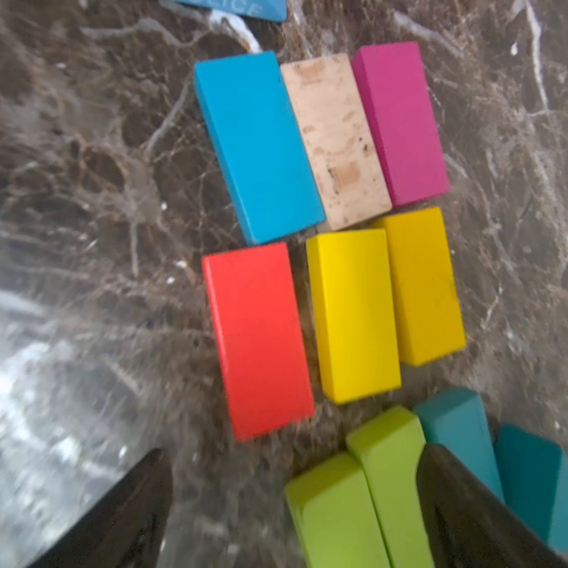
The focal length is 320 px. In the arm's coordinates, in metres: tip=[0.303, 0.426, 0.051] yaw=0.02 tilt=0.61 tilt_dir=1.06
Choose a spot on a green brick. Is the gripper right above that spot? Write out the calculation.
Green brick: at (388, 468)
Where the gripper would land: (281, 437)
Offset right in the image: about 0.045 m
Offset up in the image: about -0.016 m
Image right, in the arm's axes = (cos(yaw), sin(yaw)) = (cos(0.02), sin(0.02)) = (1.000, 0.020)
Image up, in the arm's axes = (-sin(yaw), cos(yaw)) = (-0.020, 1.000)
Move = offset right * image right + offset up * image up = 0.045 * (1.000, 0.020) + (-0.016) * (-0.020, 1.000) = (0.045, -0.015) m
New position = tip + move = (0.303, 0.426) + (0.045, -0.015) = (0.348, 0.411) m
Distance to move = sqrt(0.045^2 + (-0.015)^2) = 0.047 m
Lined up (within 0.02 m)? 0.047 >= 0.02, so no
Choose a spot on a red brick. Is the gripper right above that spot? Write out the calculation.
Red brick: at (256, 340)
Where the gripper would land: (281, 437)
Offset right in the image: about -0.009 m
Offset up in the image: about 0.033 m
Image right, in the arm's axes = (cos(yaw), sin(yaw)) = (cos(0.02), sin(0.02)) = (1.000, 0.020)
Image up, in the arm's axes = (-sin(yaw), cos(yaw)) = (-0.020, 1.000)
Move = offset right * image right + offset up * image up = -0.009 * (1.000, 0.020) + 0.033 * (-0.020, 1.000) = (-0.010, 0.033) m
New position = tip + move = (0.303, 0.426) + (-0.010, 0.033) = (0.293, 0.459) m
Distance to move = sqrt((-0.010)^2 + 0.033^2) = 0.034 m
Lined up (within 0.02 m)? 0.034 >= 0.02, so no
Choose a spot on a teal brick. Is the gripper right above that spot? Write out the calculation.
Teal brick: at (453, 427)
Where the gripper would land: (281, 437)
Offset right in the image: about 0.077 m
Offset up in the image: about -0.005 m (as if seen from straight overhead; perspective puts the point's pixel above the landing spot)
Image right, in the arm's axes = (cos(yaw), sin(yaw)) = (cos(0.02), sin(0.02)) = (1.000, 0.020)
Image up, in the arm's axes = (-sin(yaw), cos(yaw)) = (-0.020, 1.000)
Move = offset right * image right + offset up * image up = 0.077 * (1.000, 0.020) + (-0.005) * (-0.020, 1.000) = (0.077, -0.003) m
New position = tip + move = (0.303, 0.426) + (0.077, -0.003) = (0.380, 0.423) m
Distance to move = sqrt(0.077^2 + (-0.003)^2) = 0.077 m
Lined up (within 0.02 m)? 0.077 >= 0.02, so no
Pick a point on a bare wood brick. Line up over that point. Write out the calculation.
Bare wood brick: at (336, 143)
Where the gripper would land: (281, 437)
Offset right in the image: about 0.020 m
Offset up in the image: about 0.102 m
Image right, in the arm's axes = (cos(yaw), sin(yaw)) = (cos(0.02), sin(0.02)) = (1.000, 0.020)
Image up, in the arm's axes = (-sin(yaw), cos(yaw)) = (-0.020, 1.000)
Move = offset right * image right + offset up * image up = 0.020 * (1.000, 0.020) + 0.102 * (-0.020, 1.000) = (0.018, 0.102) m
New position = tip + move = (0.303, 0.426) + (0.018, 0.102) = (0.321, 0.528) m
Distance to move = sqrt(0.018^2 + 0.102^2) = 0.104 m
Lined up before the move (within 0.02 m)? 0.104 >= 0.02, so no
